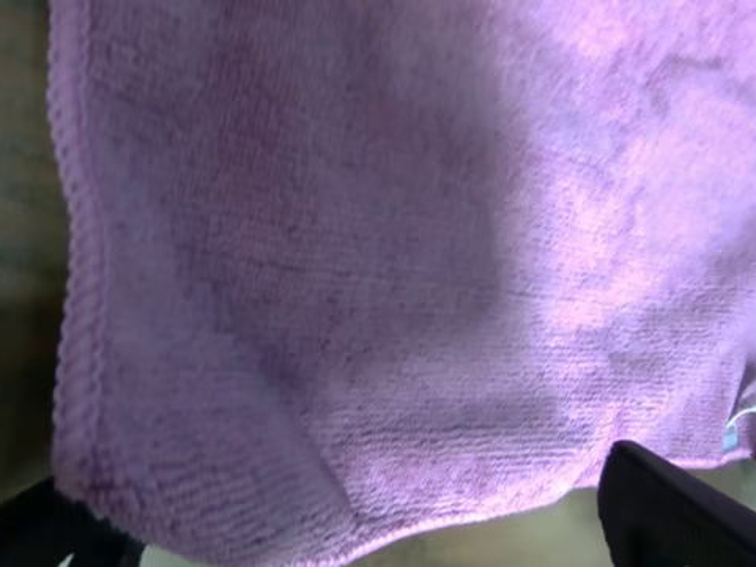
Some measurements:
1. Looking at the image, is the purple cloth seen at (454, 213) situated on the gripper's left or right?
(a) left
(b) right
b
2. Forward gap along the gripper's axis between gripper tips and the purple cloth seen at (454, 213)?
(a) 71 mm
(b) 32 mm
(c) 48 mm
c
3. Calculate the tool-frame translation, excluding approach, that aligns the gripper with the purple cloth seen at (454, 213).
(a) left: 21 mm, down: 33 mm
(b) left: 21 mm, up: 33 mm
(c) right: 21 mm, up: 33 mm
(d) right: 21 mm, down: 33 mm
c
